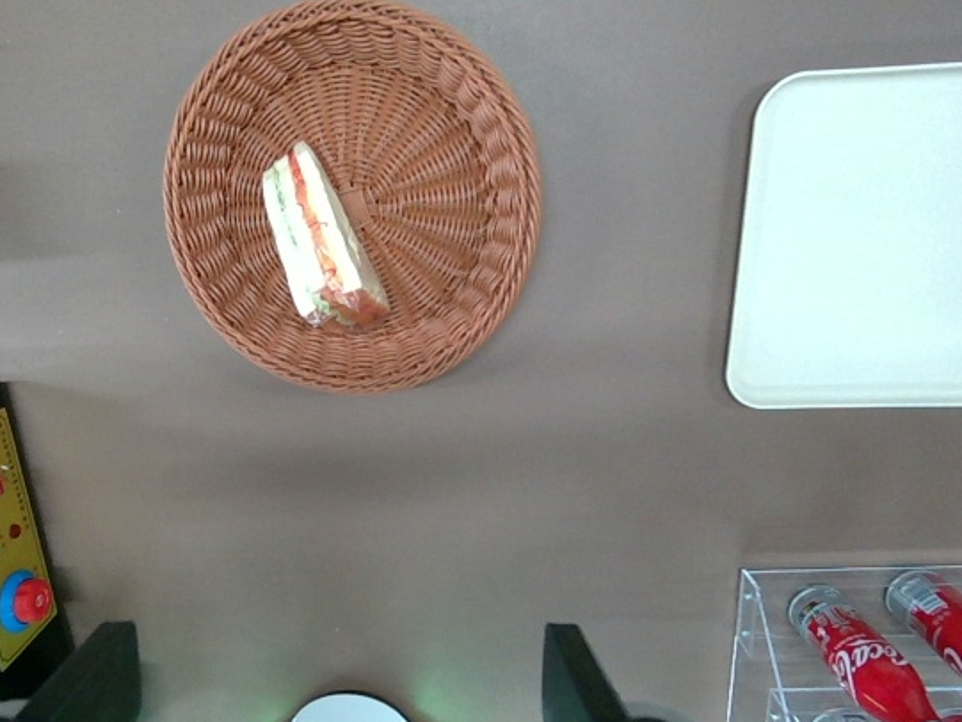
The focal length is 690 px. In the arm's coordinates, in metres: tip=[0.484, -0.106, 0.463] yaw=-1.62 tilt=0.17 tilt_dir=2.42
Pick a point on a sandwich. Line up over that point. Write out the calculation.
Sandwich: at (322, 233)
Where the gripper would land: (434, 320)
Error right in the image ≈ -0.079 m
Error up in the image ≈ 0.076 m
Image right, in the arm's axes = (cos(yaw), sin(yaw)) = (cos(-1.62), sin(-1.62)) = (-0.049, -0.999)
Image up, in the arm's axes = (-sin(yaw), cos(yaw)) = (0.999, -0.049)
Move = error right × image right + error up × image up = -0.079 × (-0.049, -0.999) + 0.076 × (0.999, -0.049) = (0.080, 0.075) m
Goal = tip + move = (0.484, -0.106) + (0.080, 0.075) = (0.564, -0.031) m
Distance to move = √(0.080² + 0.075²) = 0.110 m
Already lined up (within 0.02 m)? 0.110 ≥ 0.02, so no
